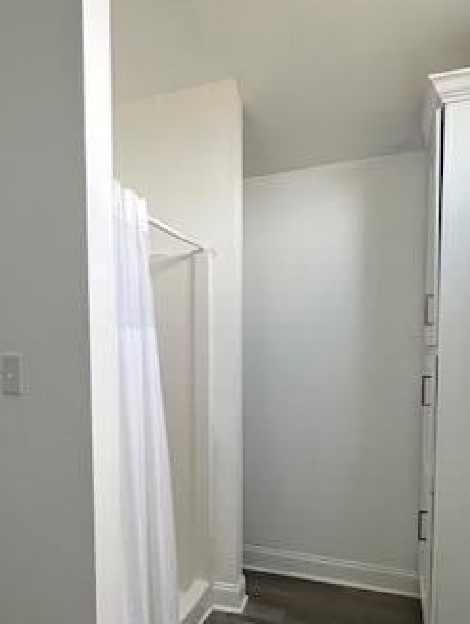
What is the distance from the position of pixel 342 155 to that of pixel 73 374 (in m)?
2.02

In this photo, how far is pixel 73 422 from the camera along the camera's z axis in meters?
1.10

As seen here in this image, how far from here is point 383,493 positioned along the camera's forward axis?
97.3 inches

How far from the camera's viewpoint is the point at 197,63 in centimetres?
224

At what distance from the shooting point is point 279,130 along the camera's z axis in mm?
2559

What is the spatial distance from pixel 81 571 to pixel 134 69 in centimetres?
211

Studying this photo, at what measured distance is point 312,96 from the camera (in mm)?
2364

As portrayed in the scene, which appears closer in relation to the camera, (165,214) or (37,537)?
(37,537)

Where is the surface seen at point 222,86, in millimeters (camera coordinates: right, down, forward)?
(-76, -979, 2339)

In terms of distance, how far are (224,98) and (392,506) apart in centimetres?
215

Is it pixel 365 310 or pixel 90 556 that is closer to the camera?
pixel 90 556

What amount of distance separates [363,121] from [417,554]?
2116 millimetres

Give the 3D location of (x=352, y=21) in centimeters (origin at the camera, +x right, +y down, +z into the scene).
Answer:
(42, -105, 204)

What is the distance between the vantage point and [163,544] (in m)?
1.42

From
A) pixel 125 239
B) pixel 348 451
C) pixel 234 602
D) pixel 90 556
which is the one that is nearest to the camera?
pixel 90 556

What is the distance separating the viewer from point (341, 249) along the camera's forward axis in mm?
2661

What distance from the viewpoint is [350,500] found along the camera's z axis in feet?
8.23

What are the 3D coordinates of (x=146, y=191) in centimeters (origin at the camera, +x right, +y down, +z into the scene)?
(-45, -56, 243)

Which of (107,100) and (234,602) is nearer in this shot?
(107,100)

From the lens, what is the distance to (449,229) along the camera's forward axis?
194cm

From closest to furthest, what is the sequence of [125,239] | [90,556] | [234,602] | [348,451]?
[90,556] < [125,239] < [234,602] < [348,451]

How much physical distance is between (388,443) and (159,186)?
174cm

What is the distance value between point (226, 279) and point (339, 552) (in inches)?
62.4
